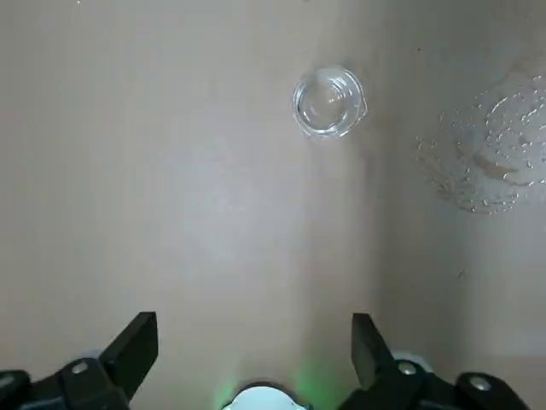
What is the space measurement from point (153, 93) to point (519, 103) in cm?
59.2

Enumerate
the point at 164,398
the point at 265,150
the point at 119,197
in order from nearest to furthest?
1. the point at 265,150
2. the point at 119,197
3. the point at 164,398

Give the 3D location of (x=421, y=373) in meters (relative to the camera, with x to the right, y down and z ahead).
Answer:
(0.041, 0.046, 0.093)

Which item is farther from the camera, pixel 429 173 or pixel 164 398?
pixel 164 398

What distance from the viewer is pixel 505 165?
54.4 centimetres

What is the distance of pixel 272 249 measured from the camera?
0.62 metres

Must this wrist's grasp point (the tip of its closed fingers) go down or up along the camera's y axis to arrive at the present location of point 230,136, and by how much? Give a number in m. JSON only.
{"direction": "up", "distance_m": 0.175}

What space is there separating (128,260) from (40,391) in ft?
1.95

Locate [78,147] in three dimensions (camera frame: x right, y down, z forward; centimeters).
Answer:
(-35.2, -11.2, 58.8)

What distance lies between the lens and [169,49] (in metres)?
0.53

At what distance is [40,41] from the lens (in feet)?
1.78

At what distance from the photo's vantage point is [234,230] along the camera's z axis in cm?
61.1

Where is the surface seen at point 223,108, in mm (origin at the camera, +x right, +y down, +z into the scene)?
(-86, -168, 551)

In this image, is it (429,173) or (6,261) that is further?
(6,261)

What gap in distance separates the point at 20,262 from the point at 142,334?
716 millimetres

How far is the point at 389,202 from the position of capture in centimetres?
57.6

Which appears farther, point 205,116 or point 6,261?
point 6,261

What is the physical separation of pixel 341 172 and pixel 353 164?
0.080 ft

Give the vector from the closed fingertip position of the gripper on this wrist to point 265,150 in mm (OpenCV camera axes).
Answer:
(-7, -151, 410)

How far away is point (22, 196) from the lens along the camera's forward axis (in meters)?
0.62

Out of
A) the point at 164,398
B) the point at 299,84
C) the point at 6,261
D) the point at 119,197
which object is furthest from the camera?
the point at 164,398

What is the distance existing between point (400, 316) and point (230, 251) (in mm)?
350

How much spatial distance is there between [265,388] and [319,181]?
1.475 ft

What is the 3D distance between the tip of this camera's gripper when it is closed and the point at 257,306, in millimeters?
517

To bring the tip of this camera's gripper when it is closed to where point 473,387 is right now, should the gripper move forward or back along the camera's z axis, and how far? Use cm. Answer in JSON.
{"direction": "back", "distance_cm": 6.9}

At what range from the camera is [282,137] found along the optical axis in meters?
0.56

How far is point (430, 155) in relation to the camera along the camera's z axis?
54.8cm
